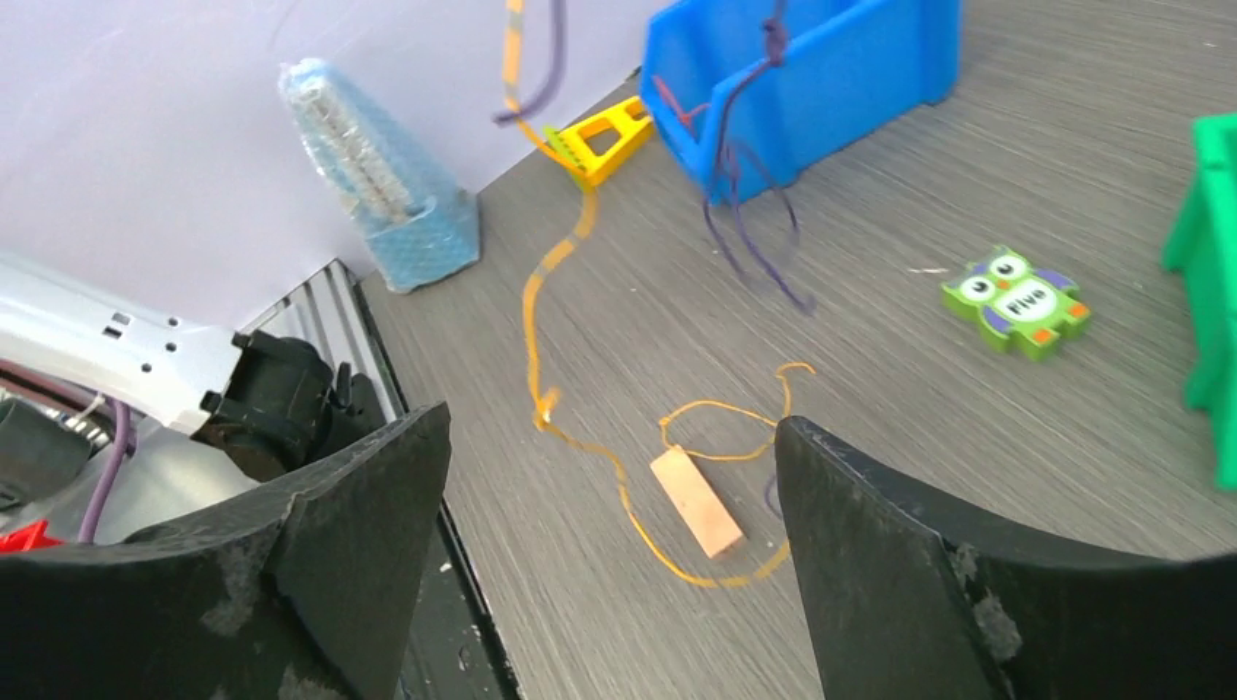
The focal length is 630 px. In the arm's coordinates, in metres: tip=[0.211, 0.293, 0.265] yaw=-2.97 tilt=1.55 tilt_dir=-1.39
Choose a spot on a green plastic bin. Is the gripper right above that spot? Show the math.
Green plastic bin: at (1199, 248)
Where the gripper would land: (797, 654)
Offset right in the picture ≈ 0.244 m
Offset up in the picture ≈ 0.168 m
Picture right, in the arm's axes = (cos(yaw), sin(yaw)) = (cos(-2.97), sin(-2.97)) = (-0.985, -0.171)
Picture up, in the arm's axes = (-sin(yaw), cos(yaw)) = (0.171, -0.985)
Move = offset right * picture right + offset up * picture up = 0.244 * (-0.985, -0.171) + 0.168 * (0.171, -0.985) = (-0.212, -0.207) m
Goal = tip + move = (0.211, 0.293) + (-0.212, -0.207) = (-0.001, 0.086) m
Length of the move = sqrt((-0.212)^2 + (-0.207)^2) = 0.296 m
Lined up (within 0.02 m)? 0.296 >= 0.02, so no
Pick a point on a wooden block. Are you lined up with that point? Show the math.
Wooden block: at (706, 516)
Where the gripper would land: (797, 654)
Offset right in the picture ≈ -0.039 m
Offset up in the picture ≈ 0.077 m
Picture right, in the arm's axes = (cos(yaw), sin(yaw)) = (cos(-2.97), sin(-2.97)) = (-0.985, -0.171)
Picture up, in the arm's axes = (-sin(yaw), cos(yaw)) = (0.171, -0.985)
Move = offset right * picture right + offset up * picture up = -0.039 * (-0.985, -0.171) + 0.077 * (0.171, -0.985) = (0.052, -0.069) m
Goal = tip + move = (0.211, 0.293) + (0.052, -0.069) = (0.263, 0.224) m
Length of the move = sqrt(0.052^2 + (-0.069)^2) = 0.086 m
Lined up (within 0.02 m)? 0.086 >= 0.02, so no
